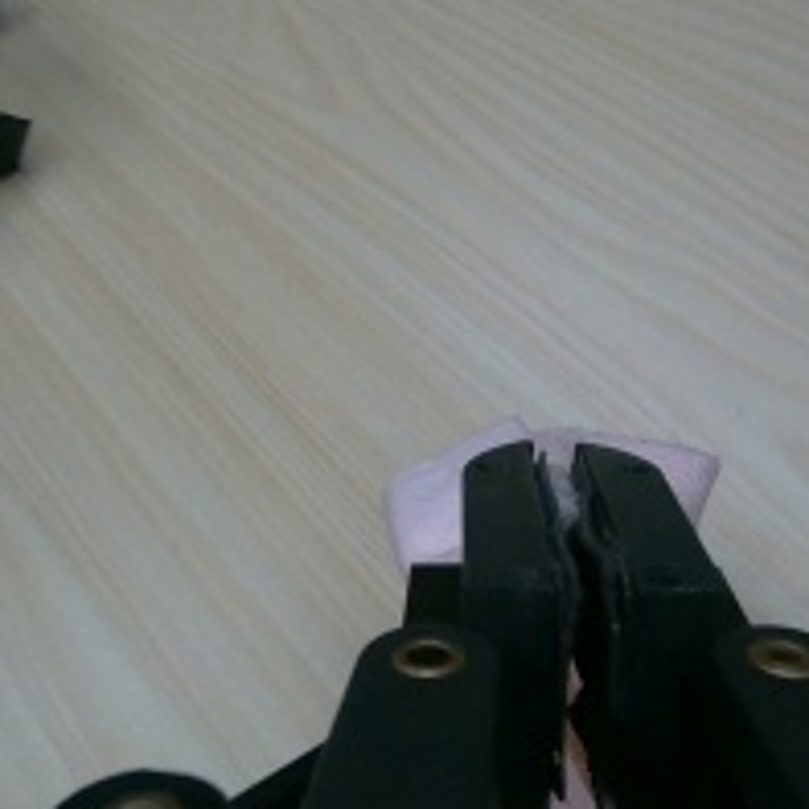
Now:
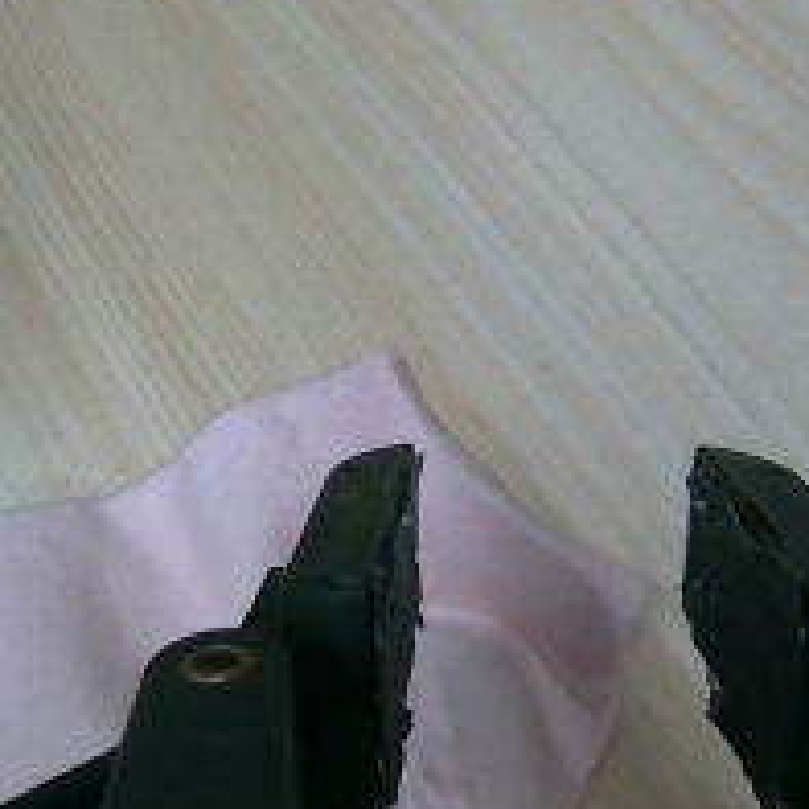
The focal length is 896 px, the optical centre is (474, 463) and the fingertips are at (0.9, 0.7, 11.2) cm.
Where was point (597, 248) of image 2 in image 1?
[523, 320]
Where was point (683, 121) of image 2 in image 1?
[562, 243]
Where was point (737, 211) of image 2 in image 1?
[600, 287]
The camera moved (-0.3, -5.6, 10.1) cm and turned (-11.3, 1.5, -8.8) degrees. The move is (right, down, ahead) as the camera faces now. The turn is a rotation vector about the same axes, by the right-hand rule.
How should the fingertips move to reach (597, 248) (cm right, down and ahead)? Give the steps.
Match in image 1: (523, 320)
Lens distortion: small
Corrected for the turn = (523, 320) rotated by (11.3, -1.5, 8.8) degrees = (538, 140)
Disparity in y = 140 - 248 = -108 px
Pixels from centre = 140 - 463 = -323 px
Depth = (focal length * move down - pixels from centre * move ahead) / disparity = (896 * (-5.6) - (-323) * 10.1) / (-108) = (-5017.6 - (-3262.3)) / (-108) = -1755.3 / (-108) = 16.3 cm
Right of the camera = (x - centre x) * depth / focal length = (597 - 474) * 16.3 / 896 = 2.2 cm
Down from the camera = (y - centre y) * depth / focal length = (248 - 463) * 16.3 / 896 = -3.9 cm
Offset = (right, down, depth) - fingertips = (2.2, -3.9, 16.3) - (0.9, 0.7, 11.2) = (1.3, -4.6, 5.1) cm
Is that point where the fingertips would close? no
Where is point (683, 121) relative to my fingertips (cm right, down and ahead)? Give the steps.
Match in image 1: (562, 243)
Lens distortion: small
Corrected for the turn = (562, 243) rotated by (11.3, -1.5, 8.8) degrees = (593, 61)
Disparity in x = 593 - 683 = -90 px
Pixels from centre = 593 - 474 = 119 px
Depth = (focal length * move right - pixels from centre * move ahead) / disparity = (896 * (-0.3) - 119 * 10.1) / (-90) = (-268.8 - 1201.9) / (-90) = -1470.7 / (-90) = 16.3 cm
Right of the camera = (x - centre x) * depth / focal length = (683 - 474) * 16.3 / 896 = 3.8 cm
Down from the camera = (y - centre y) * depth / focal length = (121 - 463) * 16.3 / 896 = -6.2 cm
Offset = (right, down, depth) - fingertips = (3.8, -6.2, 16.3) - (0.9, 0.7, 11.2) = (2.9, -6.9, 5.1) cm
Is that point where the fingertips would close? no
